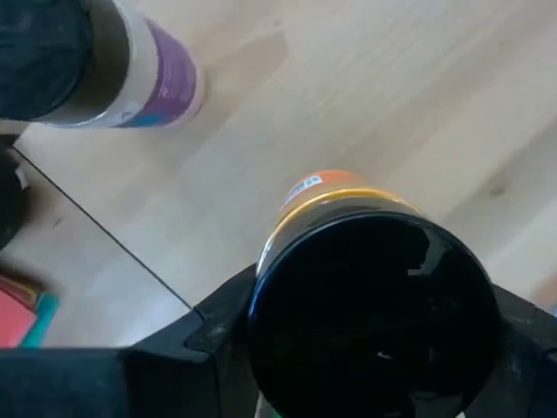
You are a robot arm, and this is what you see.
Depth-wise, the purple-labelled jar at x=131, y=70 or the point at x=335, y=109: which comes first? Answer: The purple-labelled jar at x=131, y=70
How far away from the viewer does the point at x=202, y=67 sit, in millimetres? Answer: 200 millimetres
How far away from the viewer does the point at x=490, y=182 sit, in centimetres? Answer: 24.5 centimetres
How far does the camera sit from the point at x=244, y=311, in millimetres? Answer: 75 millimetres
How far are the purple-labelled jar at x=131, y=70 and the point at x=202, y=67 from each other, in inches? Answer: 3.4 inches
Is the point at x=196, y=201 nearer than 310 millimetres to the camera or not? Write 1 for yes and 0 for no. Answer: 1
